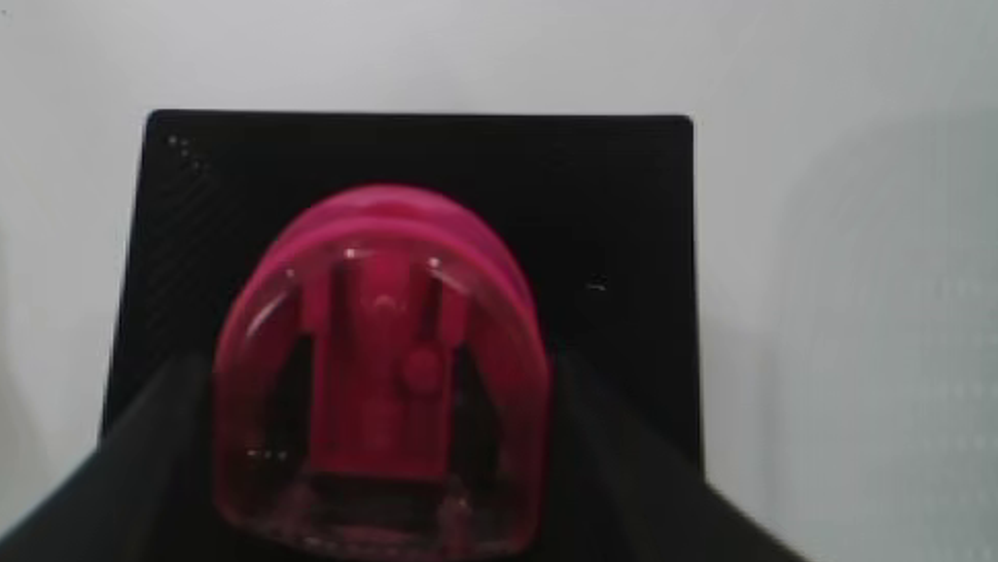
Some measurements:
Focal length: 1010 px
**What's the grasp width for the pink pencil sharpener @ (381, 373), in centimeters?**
~3.6 centimeters

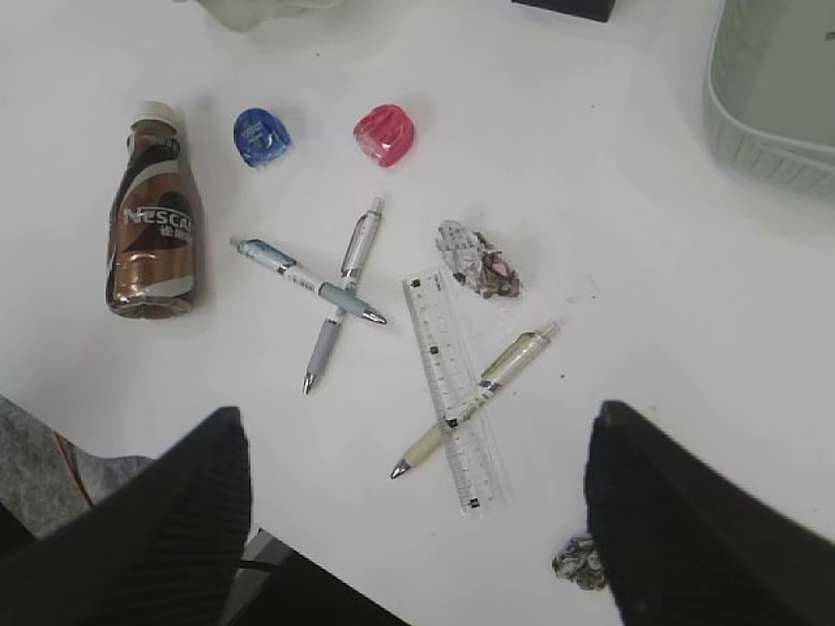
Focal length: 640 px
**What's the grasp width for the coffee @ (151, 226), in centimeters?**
~6.7 centimeters

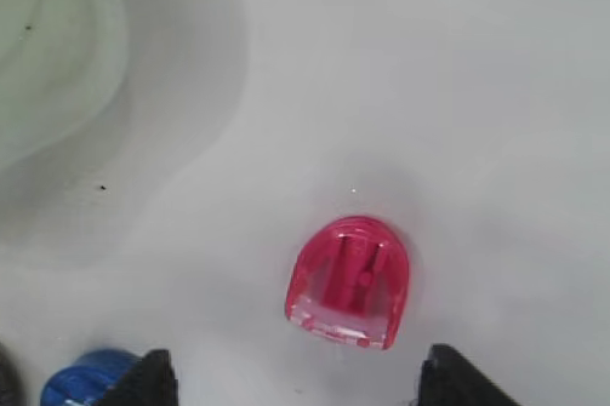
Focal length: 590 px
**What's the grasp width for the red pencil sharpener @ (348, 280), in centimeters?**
~3.6 centimeters

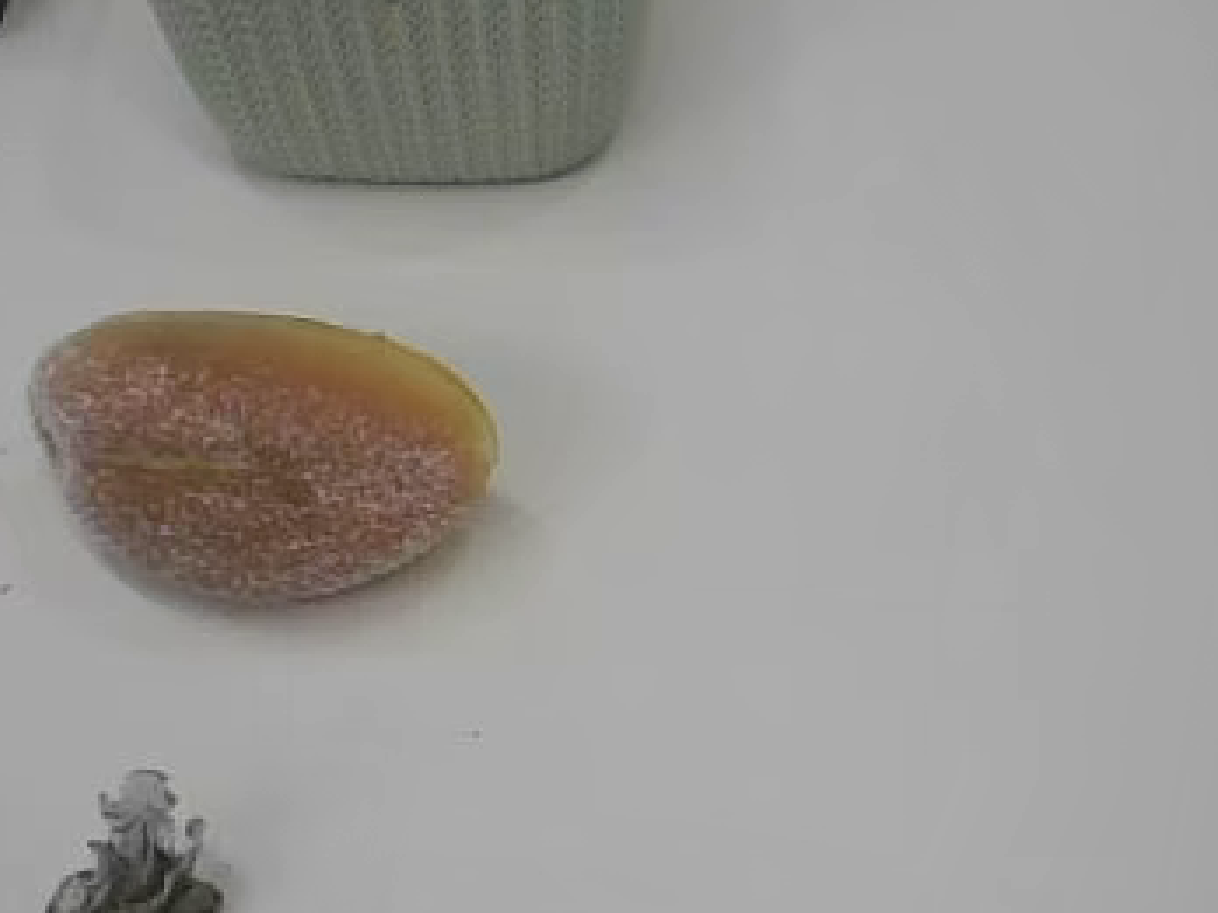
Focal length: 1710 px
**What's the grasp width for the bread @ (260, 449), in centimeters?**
~7.0 centimeters

